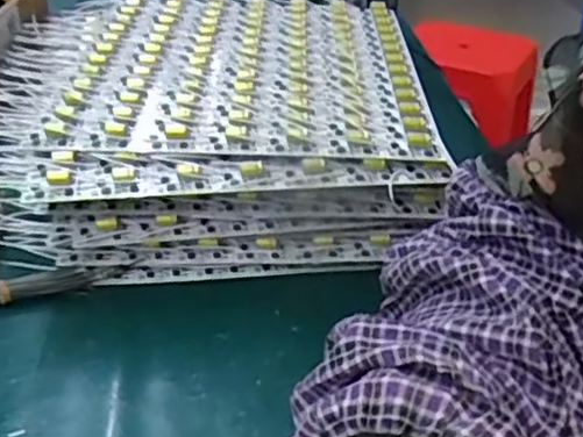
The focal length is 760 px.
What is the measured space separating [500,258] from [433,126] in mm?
149

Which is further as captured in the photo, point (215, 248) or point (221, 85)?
point (221, 85)

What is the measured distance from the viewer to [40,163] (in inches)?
16.69

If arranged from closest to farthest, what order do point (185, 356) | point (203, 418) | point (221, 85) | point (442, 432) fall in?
point (442, 432), point (203, 418), point (185, 356), point (221, 85)

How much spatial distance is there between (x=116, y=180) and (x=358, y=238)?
15.1cm

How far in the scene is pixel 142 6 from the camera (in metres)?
0.643

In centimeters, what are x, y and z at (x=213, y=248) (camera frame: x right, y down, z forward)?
(-4.6, 1.8, 45.1)

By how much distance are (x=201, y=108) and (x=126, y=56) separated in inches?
4.32

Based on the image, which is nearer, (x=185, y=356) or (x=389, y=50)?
(x=185, y=356)

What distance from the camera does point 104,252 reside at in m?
0.444

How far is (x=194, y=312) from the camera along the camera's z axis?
0.433 metres

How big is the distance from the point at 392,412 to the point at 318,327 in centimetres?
15.2

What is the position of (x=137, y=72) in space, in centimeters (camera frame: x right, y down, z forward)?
(-10.4, -9.8, 51.4)

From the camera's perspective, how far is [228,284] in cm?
45.4

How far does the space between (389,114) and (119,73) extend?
18.8 centimetres

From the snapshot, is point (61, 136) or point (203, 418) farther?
point (61, 136)

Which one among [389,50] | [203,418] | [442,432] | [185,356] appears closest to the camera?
[442,432]

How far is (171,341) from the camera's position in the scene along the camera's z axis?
0.408m

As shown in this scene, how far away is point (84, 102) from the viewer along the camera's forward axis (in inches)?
18.65

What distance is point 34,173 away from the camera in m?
0.424

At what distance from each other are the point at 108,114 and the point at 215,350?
0.163m

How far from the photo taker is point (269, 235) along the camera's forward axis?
45.3 cm

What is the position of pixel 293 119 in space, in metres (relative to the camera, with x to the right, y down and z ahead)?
(0.001, -0.058, 0.450)
